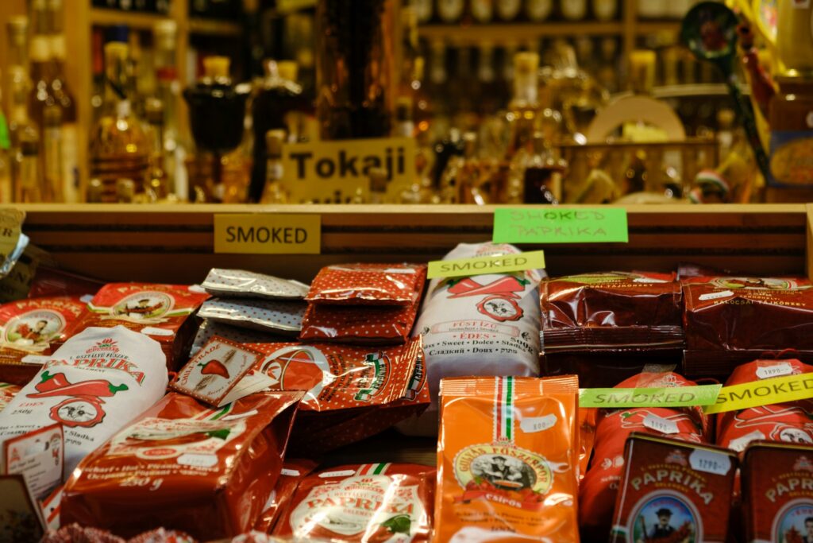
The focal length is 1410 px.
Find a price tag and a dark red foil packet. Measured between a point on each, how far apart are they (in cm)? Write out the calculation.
Price tag: pixel (649, 397), depth ~ 110.5 cm
Dark red foil packet: pixel (610, 312), depth ~ 118.8 cm
Offset across the image ~ 6.6 cm
Depth offset = 118.8 - 110.5 = 8.3 cm
Straight-line distance = sqrt(offset across the image**2 + depth offset**2) = sqrt(6.6**2 + 8.3**2) = 10.6 cm
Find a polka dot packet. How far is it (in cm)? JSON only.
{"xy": [368, 284], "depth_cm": 123.7}
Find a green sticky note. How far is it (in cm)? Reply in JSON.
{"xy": [560, 226], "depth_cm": 131.0}
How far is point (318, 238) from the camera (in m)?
1.345
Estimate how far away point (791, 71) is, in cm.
136.0
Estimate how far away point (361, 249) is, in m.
1.351
